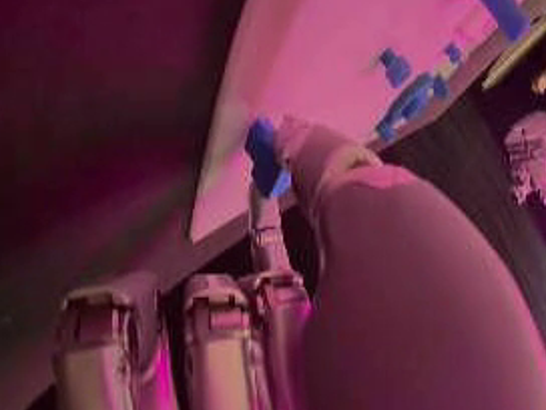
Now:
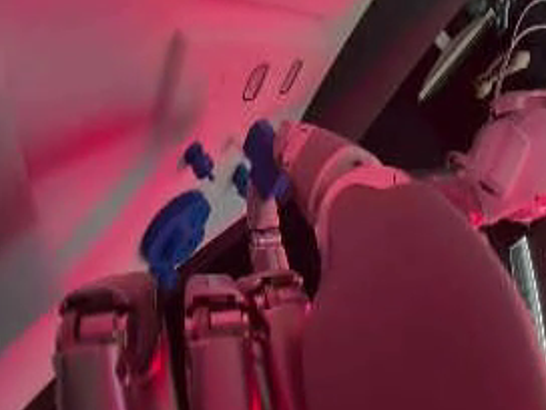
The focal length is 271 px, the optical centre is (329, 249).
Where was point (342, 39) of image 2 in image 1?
hidden
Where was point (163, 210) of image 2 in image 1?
[420, 76]
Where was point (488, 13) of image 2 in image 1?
out of view
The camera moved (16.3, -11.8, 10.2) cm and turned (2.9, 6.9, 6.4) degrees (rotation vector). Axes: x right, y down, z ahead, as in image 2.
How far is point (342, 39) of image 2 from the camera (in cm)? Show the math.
Same point in image 1: hidden, so can't triangulate
Depth by eye ≈ 20.1 cm
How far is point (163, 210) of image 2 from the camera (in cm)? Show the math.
Same point in image 1: (420, 76)
Lens distortion: too large to triangulate
Depth by eye ≈ 16.6 cm
